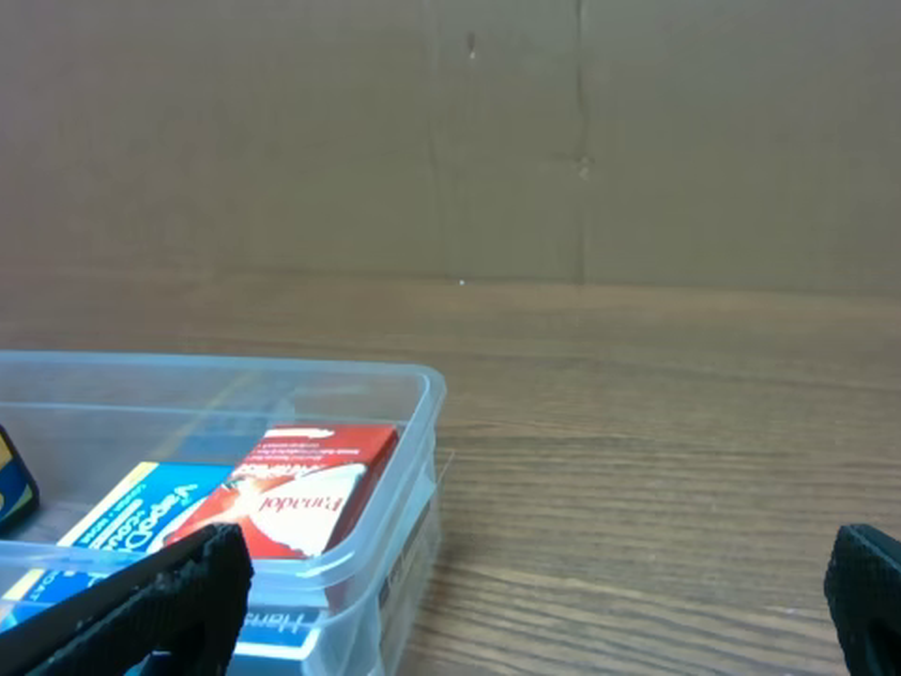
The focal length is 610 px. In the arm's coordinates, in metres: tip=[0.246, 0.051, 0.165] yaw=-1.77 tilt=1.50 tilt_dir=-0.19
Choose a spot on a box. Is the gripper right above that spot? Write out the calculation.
Box: at (98, 412)
Spot straight below the gripper: below the image
Error right in the image ~ -0.254 m
Error up in the image ~ 0.214 m
Image right, in the arm's axes = (cos(yaw), sin(yaw)) = (cos(-1.77), sin(-1.77)) = (-0.198, -0.980)
Image up, in the arm's axes = (-sin(yaw), cos(yaw)) = (0.980, -0.198)
Move = error right * image right + error up * image up = -0.254 * (-0.198, -0.980) + 0.214 * (0.980, -0.198) = (0.260, 0.207) m
Goal = tip + move = (0.246, 0.051) + (0.260, 0.207) = (0.506, 0.258) m
Length of the move = sqrt(0.260**2 + 0.207**2) = 0.332 m
Lined up (within 0.02 m)? 0.332 >= 0.02, so no
